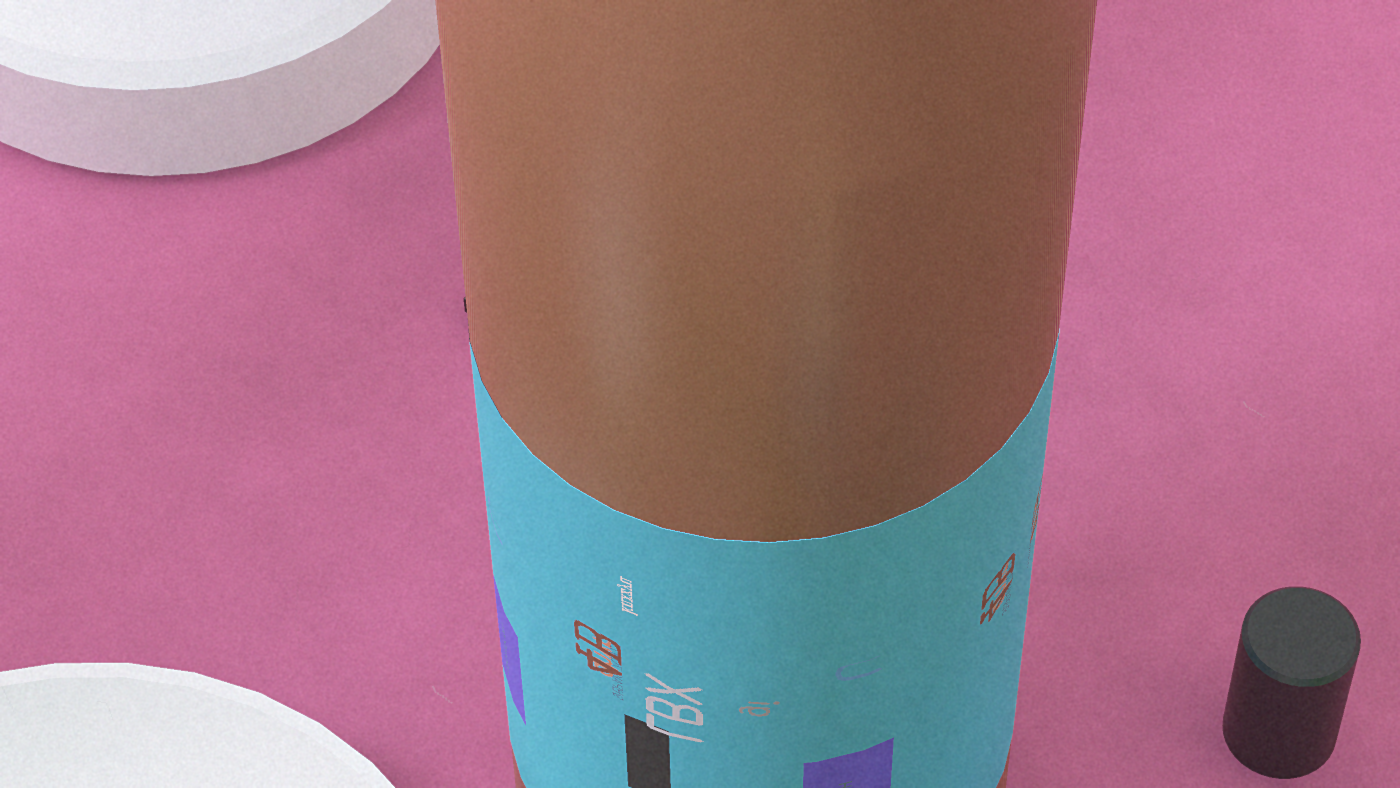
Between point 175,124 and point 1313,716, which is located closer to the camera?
point 1313,716

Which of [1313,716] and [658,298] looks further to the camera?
[1313,716]

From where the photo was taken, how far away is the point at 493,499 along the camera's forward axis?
55.4cm

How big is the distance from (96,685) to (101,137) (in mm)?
142

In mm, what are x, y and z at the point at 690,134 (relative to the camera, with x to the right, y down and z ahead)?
(-1, -32, 447)

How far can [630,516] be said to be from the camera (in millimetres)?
515

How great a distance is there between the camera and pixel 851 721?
21.90 inches

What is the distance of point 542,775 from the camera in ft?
1.983

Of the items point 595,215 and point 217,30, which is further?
point 217,30

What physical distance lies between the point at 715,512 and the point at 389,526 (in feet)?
0.670

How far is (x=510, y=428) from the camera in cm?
52.4

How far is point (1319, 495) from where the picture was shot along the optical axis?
0.704 m

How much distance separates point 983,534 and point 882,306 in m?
0.074

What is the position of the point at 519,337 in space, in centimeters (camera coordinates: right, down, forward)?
(-2.5, -0.8, 50.0)

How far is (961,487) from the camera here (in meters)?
0.519

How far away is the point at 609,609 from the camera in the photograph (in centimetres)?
53.9

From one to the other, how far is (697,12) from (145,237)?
32.5cm
